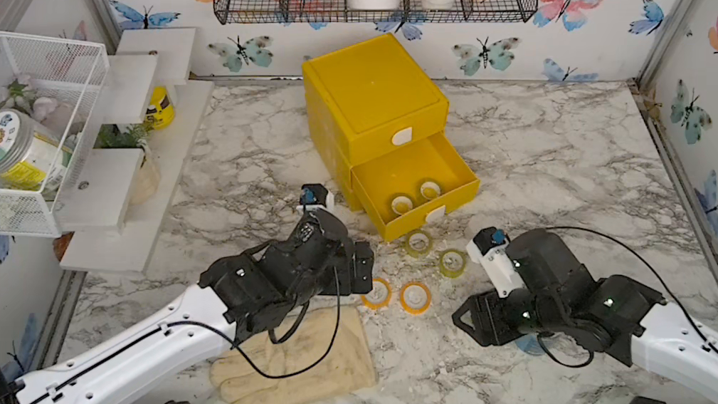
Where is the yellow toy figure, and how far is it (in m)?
(163, 112), 1.095 m
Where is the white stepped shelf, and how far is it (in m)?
(119, 206), 0.840 m
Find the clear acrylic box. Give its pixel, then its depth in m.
(8, 154), 0.633 m
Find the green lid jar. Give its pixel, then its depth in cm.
(6, 137), 64.3 cm
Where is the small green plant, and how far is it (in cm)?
(108, 137), 97.5 cm
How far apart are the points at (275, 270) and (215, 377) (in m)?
0.34
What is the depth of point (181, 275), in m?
0.94
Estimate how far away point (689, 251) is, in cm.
97.2
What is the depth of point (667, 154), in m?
1.16
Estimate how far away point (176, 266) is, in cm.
95.6
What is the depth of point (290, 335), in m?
0.67
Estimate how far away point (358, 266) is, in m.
0.72
